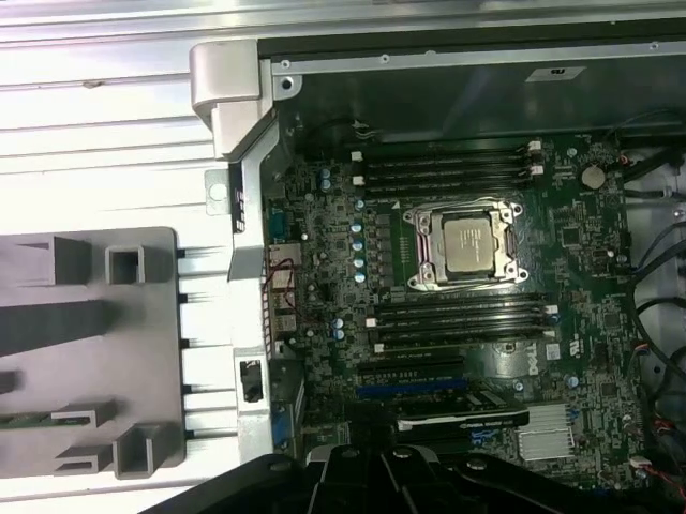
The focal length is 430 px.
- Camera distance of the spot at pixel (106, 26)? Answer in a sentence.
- The spot at pixel (106, 26) has a depth from the camera of 38.0 cm.
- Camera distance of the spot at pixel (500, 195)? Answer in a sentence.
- The spot at pixel (500, 195) has a depth from the camera of 36.0 cm.
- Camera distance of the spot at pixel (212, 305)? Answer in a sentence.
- The spot at pixel (212, 305) has a depth from the camera of 37.2 cm.
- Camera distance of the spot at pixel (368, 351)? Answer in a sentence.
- The spot at pixel (368, 351) has a depth from the camera of 35.5 cm.
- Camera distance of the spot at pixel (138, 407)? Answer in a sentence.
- The spot at pixel (138, 407) has a depth from the camera of 36.2 cm.
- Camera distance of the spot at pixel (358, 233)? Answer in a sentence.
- The spot at pixel (358, 233) has a depth from the camera of 35.7 cm.
